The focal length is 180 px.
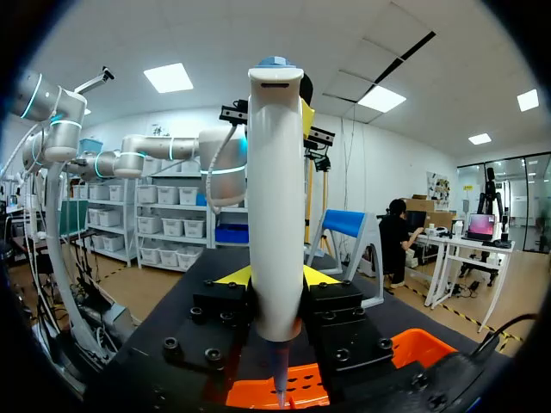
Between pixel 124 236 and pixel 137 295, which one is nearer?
pixel 137 295

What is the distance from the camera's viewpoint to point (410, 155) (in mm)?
3175

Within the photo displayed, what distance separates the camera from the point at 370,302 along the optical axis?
15.88 inches

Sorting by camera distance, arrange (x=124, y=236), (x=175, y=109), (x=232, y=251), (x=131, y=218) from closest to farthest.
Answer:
(x=232, y=251), (x=124, y=236), (x=131, y=218), (x=175, y=109)

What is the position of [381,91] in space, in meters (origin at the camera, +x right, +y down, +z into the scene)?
(1.419, -1.521, 1.881)

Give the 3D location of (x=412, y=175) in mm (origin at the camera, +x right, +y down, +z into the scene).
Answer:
(2923, -559, 3171)

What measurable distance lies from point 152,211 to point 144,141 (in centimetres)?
239.5

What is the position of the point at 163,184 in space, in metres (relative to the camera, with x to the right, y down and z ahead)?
(-1.829, -0.267, 2.441)

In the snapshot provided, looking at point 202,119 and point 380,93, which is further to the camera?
point 202,119

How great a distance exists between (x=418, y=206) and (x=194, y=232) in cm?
390.6

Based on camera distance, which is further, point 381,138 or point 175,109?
point 381,138

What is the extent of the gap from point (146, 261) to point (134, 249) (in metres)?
0.436

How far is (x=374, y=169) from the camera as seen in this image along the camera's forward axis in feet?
9.873

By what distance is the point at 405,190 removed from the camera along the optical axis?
10.245 feet

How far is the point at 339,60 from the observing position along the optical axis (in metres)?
1.484

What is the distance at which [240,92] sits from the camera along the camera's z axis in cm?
228.9

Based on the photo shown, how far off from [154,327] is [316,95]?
113.98 inches

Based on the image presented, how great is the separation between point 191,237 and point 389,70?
3244 millimetres

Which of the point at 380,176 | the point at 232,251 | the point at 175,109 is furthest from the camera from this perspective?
the point at 380,176

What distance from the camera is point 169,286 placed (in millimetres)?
1705

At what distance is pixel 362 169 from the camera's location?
2.968 m

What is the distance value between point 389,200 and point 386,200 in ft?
0.313

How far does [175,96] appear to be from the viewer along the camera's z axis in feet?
7.082
